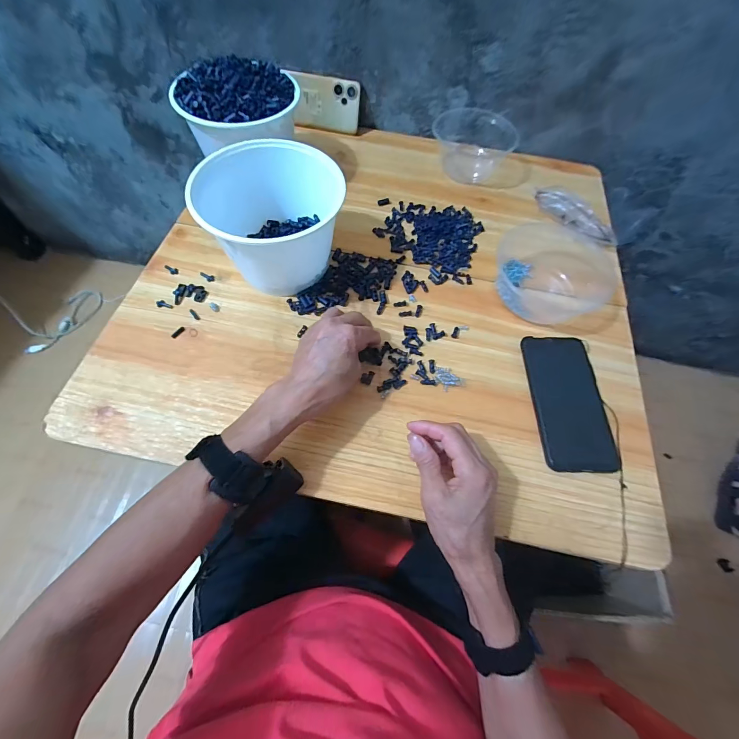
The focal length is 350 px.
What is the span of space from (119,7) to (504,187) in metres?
0.707

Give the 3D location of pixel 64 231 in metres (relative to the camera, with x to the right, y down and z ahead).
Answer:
(-0.952, -0.431, 1.079)

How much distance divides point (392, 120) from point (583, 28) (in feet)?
0.985

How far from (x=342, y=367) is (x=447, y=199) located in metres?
0.385

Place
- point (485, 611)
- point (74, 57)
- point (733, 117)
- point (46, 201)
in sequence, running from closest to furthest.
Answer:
1. point (485, 611)
2. point (733, 117)
3. point (74, 57)
4. point (46, 201)

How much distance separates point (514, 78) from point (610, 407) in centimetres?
53.8

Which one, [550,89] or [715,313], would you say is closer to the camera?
[550,89]

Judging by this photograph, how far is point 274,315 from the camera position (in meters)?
0.438

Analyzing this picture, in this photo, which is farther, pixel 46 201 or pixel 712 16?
pixel 46 201

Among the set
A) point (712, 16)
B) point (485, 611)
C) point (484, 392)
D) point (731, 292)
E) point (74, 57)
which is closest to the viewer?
point (485, 611)

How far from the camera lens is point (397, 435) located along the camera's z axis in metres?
0.372

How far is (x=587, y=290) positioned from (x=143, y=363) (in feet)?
1.855

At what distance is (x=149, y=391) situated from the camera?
388mm

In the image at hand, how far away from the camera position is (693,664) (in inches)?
29.14

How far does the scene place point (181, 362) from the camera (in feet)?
1.329

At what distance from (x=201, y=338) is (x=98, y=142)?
0.745m

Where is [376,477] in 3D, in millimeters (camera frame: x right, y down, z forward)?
(7, 112, 357)

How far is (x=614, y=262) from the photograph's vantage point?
519mm

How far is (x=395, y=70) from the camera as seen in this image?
57.4 centimetres

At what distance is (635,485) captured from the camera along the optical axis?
0.361 metres

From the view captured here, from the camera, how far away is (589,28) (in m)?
0.501

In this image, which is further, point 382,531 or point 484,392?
point 382,531

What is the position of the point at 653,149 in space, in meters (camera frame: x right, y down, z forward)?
(0.507, -0.392, 0.615)
